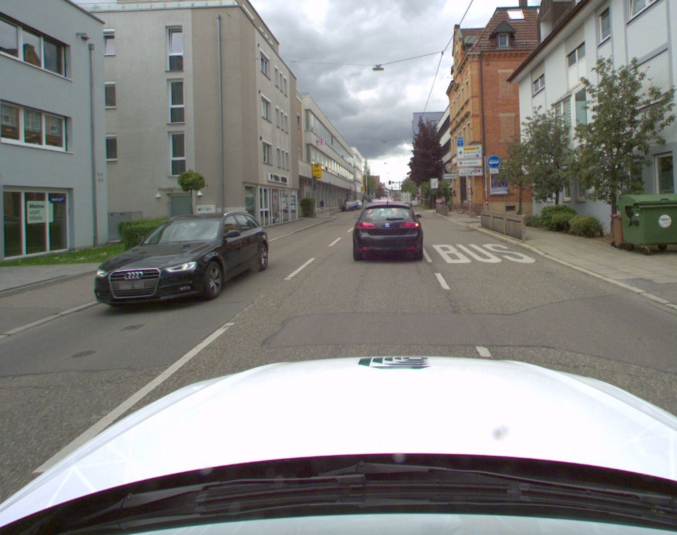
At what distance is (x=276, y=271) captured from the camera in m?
10.3

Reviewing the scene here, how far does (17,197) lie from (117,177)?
8.49m

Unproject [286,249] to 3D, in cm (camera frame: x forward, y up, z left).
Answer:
(1494, 66, 168)

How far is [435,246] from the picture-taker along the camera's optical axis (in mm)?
13264

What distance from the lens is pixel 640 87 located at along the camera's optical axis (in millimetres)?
11414

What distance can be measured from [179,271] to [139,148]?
18110 mm

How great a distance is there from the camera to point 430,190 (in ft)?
163

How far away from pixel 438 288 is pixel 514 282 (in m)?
1.54

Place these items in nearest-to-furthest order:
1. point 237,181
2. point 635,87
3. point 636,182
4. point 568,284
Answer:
point 568,284 < point 635,87 < point 636,182 < point 237,181

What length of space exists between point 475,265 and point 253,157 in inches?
686

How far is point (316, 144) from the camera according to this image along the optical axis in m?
51.2

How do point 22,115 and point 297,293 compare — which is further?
point 22,115

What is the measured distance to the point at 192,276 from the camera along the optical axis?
25.0 ft

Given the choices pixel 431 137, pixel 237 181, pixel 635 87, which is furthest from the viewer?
pixel 431 137

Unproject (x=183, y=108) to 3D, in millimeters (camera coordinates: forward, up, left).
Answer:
(22036, 8158, 7899)

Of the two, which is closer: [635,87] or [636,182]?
[635,87]

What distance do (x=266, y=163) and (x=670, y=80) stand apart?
21777mm

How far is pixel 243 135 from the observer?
22205 millimetres

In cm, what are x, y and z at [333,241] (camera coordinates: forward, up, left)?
(1632, 100, 12)

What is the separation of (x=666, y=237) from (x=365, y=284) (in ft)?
24.5

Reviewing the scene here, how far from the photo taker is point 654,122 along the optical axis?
35.6 ft

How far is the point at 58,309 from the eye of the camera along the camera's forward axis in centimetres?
784

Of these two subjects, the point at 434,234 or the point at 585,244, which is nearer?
the point at 585,244
